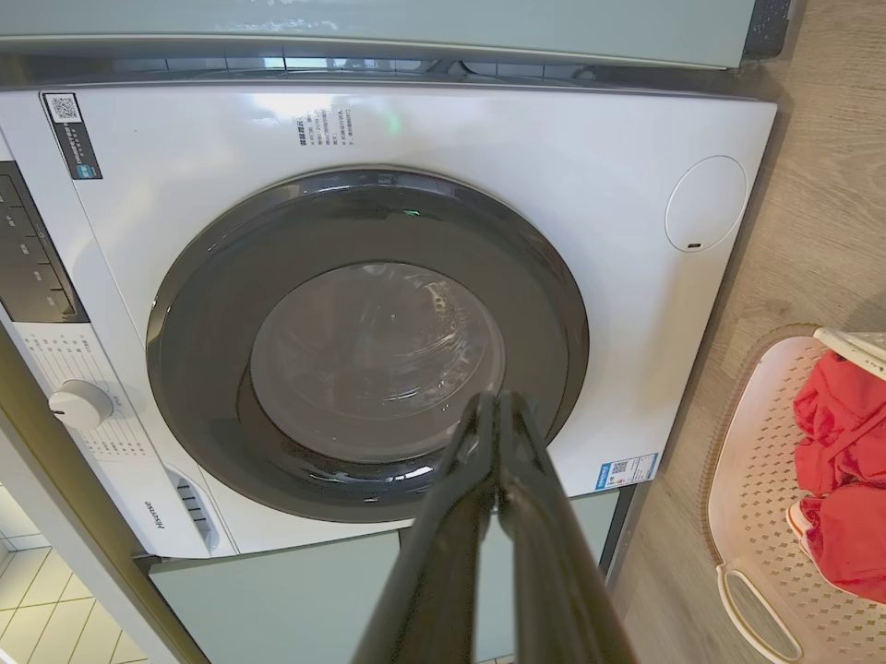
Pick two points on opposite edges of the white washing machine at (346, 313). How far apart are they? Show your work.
Actual span: about 81.2 cm
Edge pixels: (6, 326), (713, 301)
Apparent span = sqrt((713 - 6)^2 + (326 - 301)^2) = 707 px
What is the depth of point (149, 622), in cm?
65.4
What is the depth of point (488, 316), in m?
0.543
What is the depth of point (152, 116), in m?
0.379
